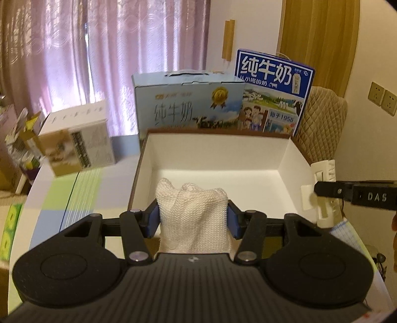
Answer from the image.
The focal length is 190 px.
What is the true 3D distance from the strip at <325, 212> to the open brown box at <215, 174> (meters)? About 0.278 metres, straight-line.
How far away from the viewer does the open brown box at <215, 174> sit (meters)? That's 0.453 metres.
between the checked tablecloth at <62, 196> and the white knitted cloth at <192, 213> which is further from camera The checked tablecloth is the farther one.
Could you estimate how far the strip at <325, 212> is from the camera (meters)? Estimated at 0.219 metres.
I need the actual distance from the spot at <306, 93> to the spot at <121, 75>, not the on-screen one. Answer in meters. The distance is about 1.192 metres.
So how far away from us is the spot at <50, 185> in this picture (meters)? Maybe 0.370 metres.
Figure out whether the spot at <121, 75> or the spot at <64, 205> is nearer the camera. It's the spot at <64, 205>.
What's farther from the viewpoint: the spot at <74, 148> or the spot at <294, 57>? The spot at <294, 57> is more distant.
